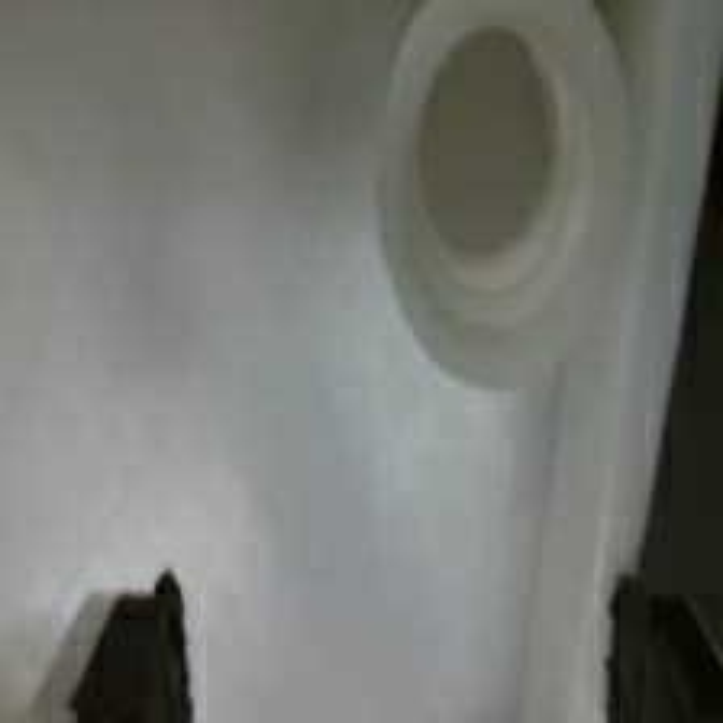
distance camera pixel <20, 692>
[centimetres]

13.7 cm

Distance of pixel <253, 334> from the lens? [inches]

4.3 in

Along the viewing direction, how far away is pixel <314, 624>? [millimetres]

126 mm

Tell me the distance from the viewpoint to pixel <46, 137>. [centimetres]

10.0 cm

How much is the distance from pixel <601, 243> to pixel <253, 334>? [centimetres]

6.7 cm

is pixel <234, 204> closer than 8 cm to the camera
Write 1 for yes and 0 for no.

0

